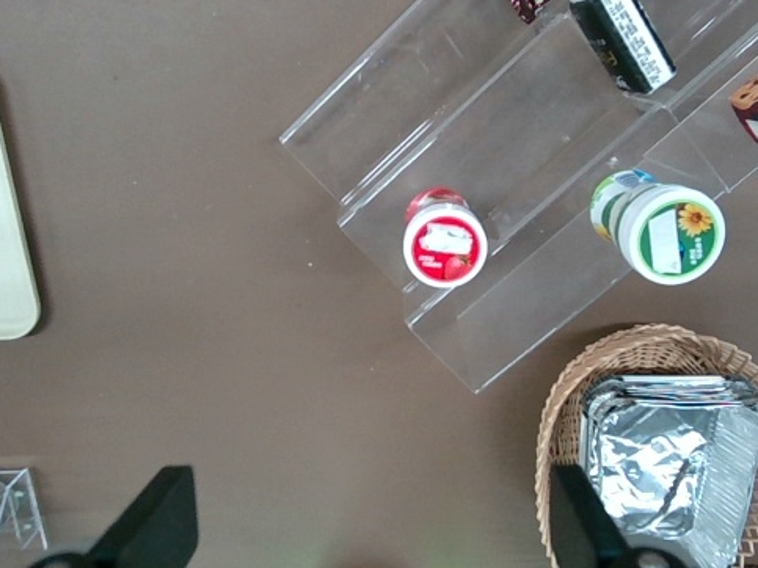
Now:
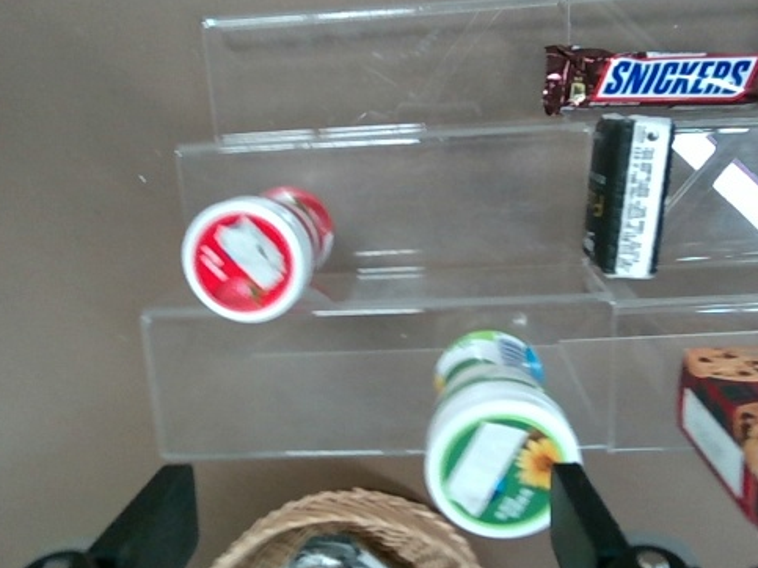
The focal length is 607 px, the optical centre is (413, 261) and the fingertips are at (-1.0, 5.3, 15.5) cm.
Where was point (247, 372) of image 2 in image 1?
[486, 309]
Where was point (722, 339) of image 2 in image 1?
[746, 73]
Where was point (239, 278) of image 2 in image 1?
[450, 259]
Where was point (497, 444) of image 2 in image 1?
[663, 227]
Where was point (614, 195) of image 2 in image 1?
[617, 45]
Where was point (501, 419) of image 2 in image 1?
[655, 213]
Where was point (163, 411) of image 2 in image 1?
[455, 368]
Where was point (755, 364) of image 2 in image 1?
out of view
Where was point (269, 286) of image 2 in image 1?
[468, 250]
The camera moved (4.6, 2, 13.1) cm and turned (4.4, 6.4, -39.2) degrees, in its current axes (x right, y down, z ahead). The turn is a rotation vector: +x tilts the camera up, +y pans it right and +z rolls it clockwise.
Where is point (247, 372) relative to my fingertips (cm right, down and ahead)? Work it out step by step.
Match in image 1: (486, 309)
Lens distortion: small
Without the rotation = (486, 309) rotated by (-4.4, -6.4, 39.2) degrees = (361, 366)
Parallax in x = 361 - 247 = 114 px
Pixels from centre = 361 - 413 = -52 px
Depth = (focal length * move right - pixels from centre * move ahead) / parallax = (607 * 4.6 - (-52) * 13.1) / 114 = (2792.2 - (-681.2)) / 114 = 3473.4 / 114 = 30.5 cm
Right of the camera = (x - centre x) * depth / focal length = (247 - 413) * 30.5 / 607 = -8.3 cm
Down from the camera = (y - centre y) * depth / focal length = (372 - 261) * 30.5 / 607 = 5.6 cm
From the fingertips = (right, down, depth) - fingertips = (-8.3, 5.6, 30.5) - (-1.0, 5.3, 15.5) = (-7.3, 0.3, 15.0) cm
Between the fingers? no
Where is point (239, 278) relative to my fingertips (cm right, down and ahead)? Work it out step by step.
Match in image 1: (450, 259)
Lens distortion: small
Without the rotation = (450, 259) rotated by (-4.4, -6.4, 39.2) degrees = (365, 304)
Parallax in x = 365 - 239 = 126 px
Pixels from centre = 365 - 413 = -48 px
Depth = (focal length * move right - pixels from centre * move ahead) / parallax = (607 * 4.6 - (-48) * 13.1) / 126 = (2792.2 - (-628.8)) / 126 = 3421 / 126 = 27.2 cm
Right of the camera = (x - centre x) * depth / focal length = (239 - 413) * 27.2 / 607 = -7.8 cm
Down from the camera = (y - centre y) * depth / focal length = (278 - 261) * 27.2 / 607 = 0.8 cm
From the fingertips = (right, down, depth) - fingertips = (-7.8, 0.8, 27.2) - (-1.0, 5.3, 15.5) = (-6.8, -4.5, 11.7) cm
Between the fingers? no
